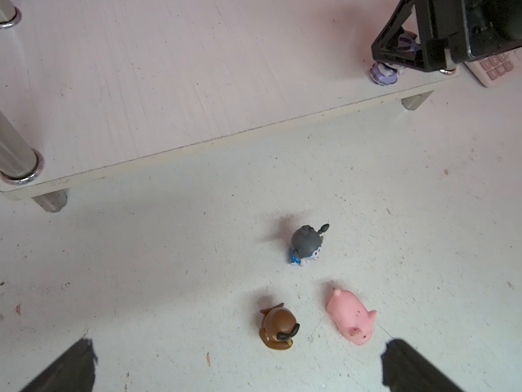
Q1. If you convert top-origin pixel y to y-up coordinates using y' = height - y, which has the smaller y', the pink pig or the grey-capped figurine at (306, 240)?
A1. The pink pig

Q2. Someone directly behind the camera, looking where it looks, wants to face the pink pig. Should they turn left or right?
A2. Right

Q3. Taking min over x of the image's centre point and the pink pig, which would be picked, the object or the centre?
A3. The centre

